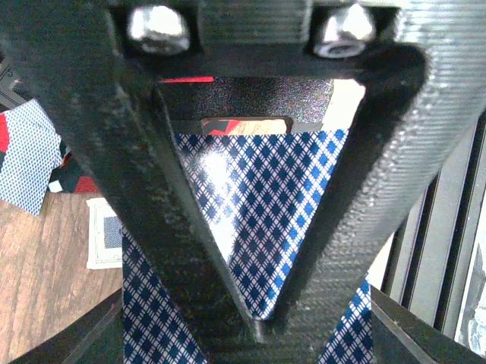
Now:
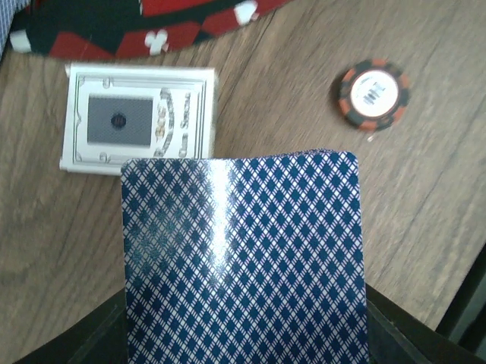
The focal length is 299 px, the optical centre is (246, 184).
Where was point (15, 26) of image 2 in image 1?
[52, 178]
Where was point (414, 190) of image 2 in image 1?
hidden
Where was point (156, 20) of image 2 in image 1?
hidden
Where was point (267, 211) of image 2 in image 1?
moved
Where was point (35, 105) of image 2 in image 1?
[66, 226]
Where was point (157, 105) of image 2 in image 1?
hidden
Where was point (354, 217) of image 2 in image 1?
moved
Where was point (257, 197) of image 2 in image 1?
moved
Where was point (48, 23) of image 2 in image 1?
[73, 172]
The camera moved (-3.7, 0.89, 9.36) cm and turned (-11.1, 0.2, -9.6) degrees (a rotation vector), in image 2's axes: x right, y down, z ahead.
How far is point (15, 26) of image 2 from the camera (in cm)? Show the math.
Same point in image 1: (52, 178)
Lens distortion: small
Without the rotation = (52, 178) rotated by (11.1, -0.2, 9.6) degrees = (53, 85)
Parallax in y = 85 - 26 = 59 px
Pixels from centre = 85 - 184 = -99 px
Depth = (focal length * move down - pixels from centre * move ahead) / parallax = (299 * 0.89 - (-99) * 9.36) / 59 = (266.11 - (-926.64)) / 59 = 1192.75 / 59 = 20.2 cm
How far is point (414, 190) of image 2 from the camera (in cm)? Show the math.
Same point in image 1: hidden, so can't triangulate
Estimated depth ≈ 18.3 cm
